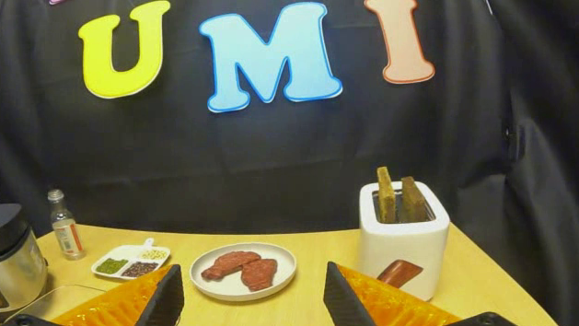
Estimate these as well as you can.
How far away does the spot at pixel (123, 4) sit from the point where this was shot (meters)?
0.674 meters
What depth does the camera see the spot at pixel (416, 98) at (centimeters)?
75.9 centimeters
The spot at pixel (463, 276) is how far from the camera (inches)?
16.5 inches
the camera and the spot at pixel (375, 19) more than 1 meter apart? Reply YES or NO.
NO
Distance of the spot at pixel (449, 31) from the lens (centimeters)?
72.8 centimeters
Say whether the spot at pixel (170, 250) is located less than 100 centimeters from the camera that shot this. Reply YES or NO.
YES
